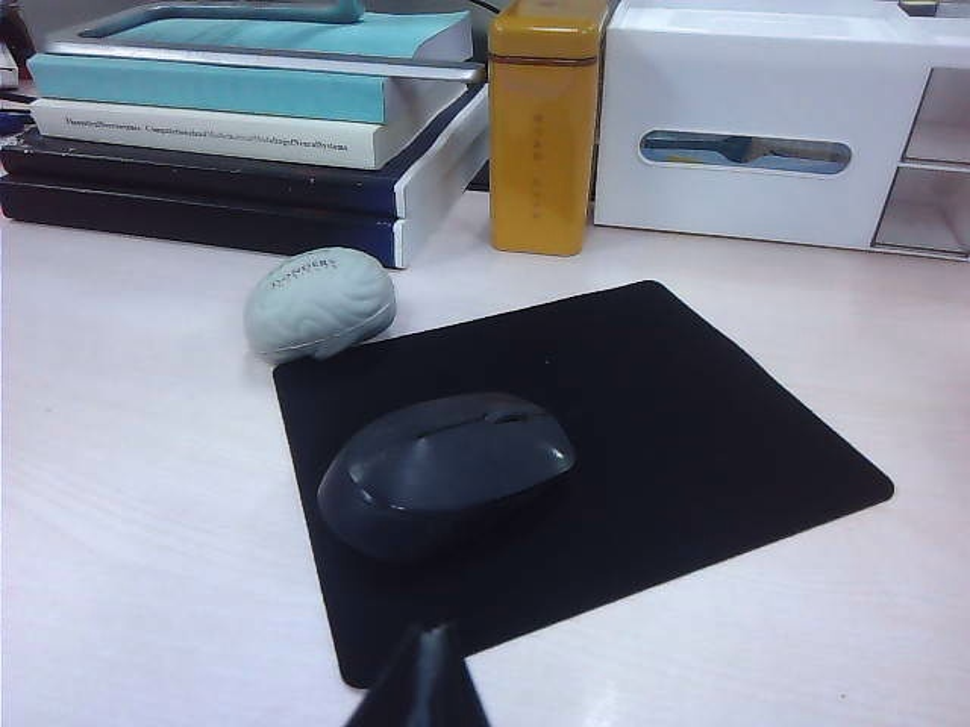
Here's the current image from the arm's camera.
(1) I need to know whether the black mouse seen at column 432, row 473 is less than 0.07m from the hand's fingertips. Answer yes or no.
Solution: no
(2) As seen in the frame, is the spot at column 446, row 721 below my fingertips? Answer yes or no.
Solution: yes
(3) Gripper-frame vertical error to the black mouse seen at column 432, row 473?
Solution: down: 0.079m
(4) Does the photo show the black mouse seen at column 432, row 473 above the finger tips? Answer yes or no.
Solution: yes
